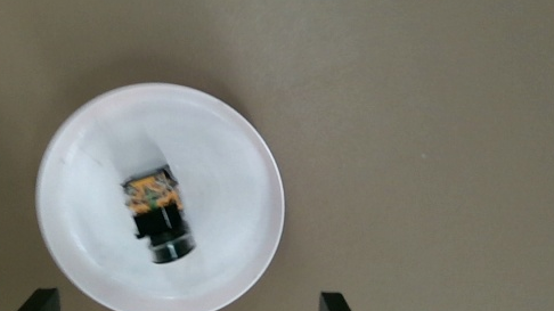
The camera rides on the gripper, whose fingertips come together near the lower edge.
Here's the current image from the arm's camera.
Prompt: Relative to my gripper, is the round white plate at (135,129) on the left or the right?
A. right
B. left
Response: B

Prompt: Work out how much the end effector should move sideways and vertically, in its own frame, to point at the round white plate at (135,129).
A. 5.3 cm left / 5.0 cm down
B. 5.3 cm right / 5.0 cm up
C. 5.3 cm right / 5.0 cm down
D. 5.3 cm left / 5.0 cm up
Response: D

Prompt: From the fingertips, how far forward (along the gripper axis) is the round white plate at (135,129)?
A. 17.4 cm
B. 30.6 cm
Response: A

